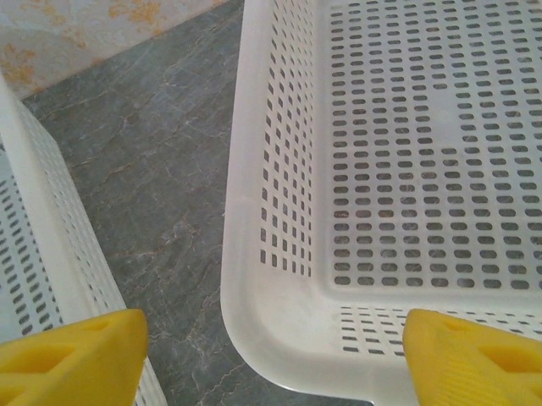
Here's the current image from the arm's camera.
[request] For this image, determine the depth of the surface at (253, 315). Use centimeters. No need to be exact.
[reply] Maybe 14 cm.
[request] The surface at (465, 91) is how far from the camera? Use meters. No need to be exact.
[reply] 0.25 m or so.
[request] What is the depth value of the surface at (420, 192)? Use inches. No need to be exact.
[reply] Approximately 9 in.
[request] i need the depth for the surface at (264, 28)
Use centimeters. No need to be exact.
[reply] Maybe 19 cm.
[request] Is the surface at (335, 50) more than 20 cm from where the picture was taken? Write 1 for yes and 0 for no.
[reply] 1
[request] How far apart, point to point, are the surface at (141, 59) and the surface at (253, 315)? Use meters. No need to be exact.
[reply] About 0.30 m apart.
